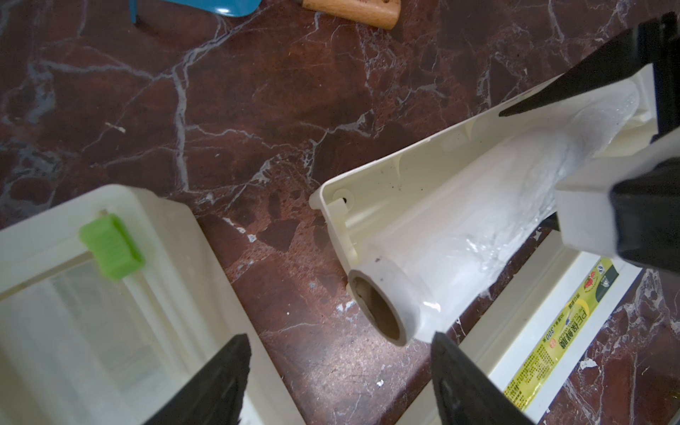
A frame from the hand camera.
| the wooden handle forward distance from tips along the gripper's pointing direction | 17.6 centimeters |
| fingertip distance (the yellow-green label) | 21.6 centimeters |
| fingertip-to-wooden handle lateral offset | right 1.9 centimeters |
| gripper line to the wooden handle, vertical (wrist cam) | up 13.4 centimeters |
